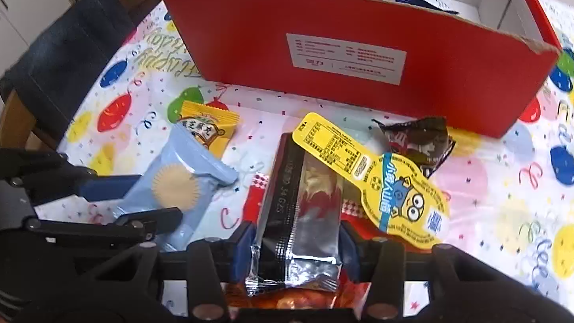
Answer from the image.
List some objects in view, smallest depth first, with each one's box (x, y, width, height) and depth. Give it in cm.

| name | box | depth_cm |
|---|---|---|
| red snack packet | [225, 284, 110, 26] | 12.7 |
| yellow minion snack package | [293, 113, 155, 136] | 17.3 |
| dark brown candy wrapper | [374, 117, 81, 61] | 17.5 |
| light blue snack packet | [114, 124, 124, 127] | 19.9 |
| yellow minion snack package | [179, 101, 61, 58] | 22.9 |

